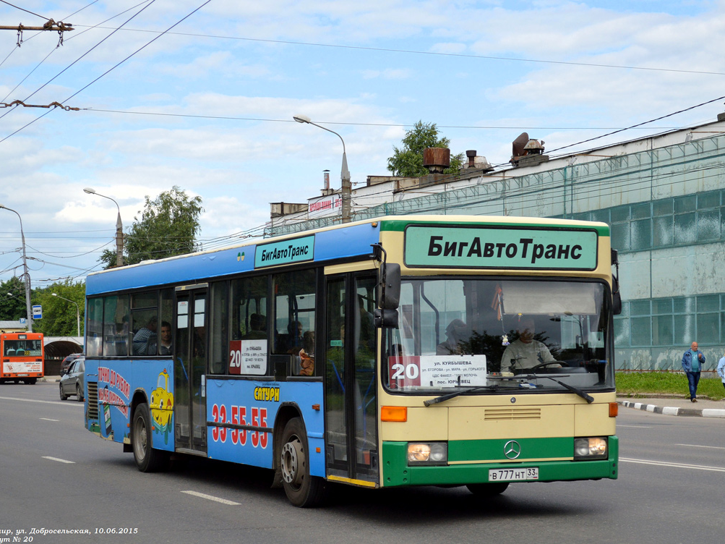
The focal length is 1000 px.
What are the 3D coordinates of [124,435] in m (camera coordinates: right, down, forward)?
(-3.46, 2.38, 14.58)

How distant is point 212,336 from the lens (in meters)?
11.9

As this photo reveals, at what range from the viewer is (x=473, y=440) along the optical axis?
8472 millimetres

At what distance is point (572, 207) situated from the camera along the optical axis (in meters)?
42.7

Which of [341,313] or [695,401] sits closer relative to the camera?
[341,313]

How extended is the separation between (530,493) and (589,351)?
2.38m

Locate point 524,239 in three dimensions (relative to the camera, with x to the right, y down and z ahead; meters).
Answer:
(1.45, -0.30, 8.99)

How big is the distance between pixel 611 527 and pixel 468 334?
1984 mm

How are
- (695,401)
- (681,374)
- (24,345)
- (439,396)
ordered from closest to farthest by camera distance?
1. (439,396)
2. (695,401)
3. (681,374)
4. (24,345)

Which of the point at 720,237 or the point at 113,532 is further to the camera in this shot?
the point at 720,237

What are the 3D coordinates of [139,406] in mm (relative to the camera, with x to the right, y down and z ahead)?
(-3128, 1884, 14093)

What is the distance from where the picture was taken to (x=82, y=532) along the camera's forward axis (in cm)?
857

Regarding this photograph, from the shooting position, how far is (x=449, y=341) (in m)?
8.50

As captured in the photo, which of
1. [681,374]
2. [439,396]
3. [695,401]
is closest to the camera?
[439,396]

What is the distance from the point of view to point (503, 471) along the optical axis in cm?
853

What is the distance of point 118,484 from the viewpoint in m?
12.2

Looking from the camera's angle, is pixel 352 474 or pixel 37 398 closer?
pixel 352 474

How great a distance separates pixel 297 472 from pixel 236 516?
0.77 metres

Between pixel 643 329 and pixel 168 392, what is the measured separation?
3006 centimetres

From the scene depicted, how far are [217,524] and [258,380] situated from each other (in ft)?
6.96

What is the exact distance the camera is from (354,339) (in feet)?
29.7

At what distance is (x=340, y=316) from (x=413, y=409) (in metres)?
1.40

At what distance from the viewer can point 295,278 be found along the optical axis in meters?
10.2
